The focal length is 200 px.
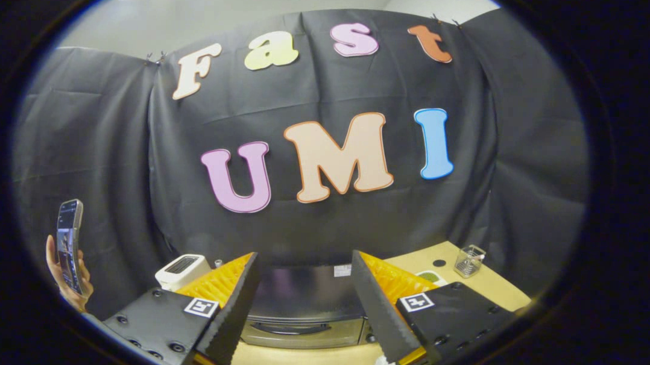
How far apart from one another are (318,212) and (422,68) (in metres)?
0.829

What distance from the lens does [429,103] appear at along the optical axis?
668mm

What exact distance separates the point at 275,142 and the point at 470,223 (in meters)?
0.989

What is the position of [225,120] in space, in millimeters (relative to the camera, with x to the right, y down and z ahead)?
(-387, -283, 674)

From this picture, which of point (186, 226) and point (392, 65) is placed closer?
point (392, 65)

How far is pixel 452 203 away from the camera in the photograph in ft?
2.413

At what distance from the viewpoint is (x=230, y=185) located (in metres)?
0.718

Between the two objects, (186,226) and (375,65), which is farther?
(186,226)

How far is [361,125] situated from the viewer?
26.54 inches

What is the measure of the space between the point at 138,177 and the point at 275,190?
0.682 meters

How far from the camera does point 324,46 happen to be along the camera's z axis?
629 millimetres

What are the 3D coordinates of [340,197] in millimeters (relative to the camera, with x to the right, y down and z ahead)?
(59, 62, 721)

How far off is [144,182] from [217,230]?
1.515 ft

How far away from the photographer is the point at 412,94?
0.661 meters

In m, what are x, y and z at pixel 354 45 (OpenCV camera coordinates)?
(0.144, -0.653, 0.629)

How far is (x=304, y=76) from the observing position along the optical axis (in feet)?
2.134

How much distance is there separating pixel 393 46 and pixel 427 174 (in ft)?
2.147

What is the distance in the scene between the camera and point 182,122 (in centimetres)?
66.8

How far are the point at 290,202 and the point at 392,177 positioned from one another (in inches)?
15.53

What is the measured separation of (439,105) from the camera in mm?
668
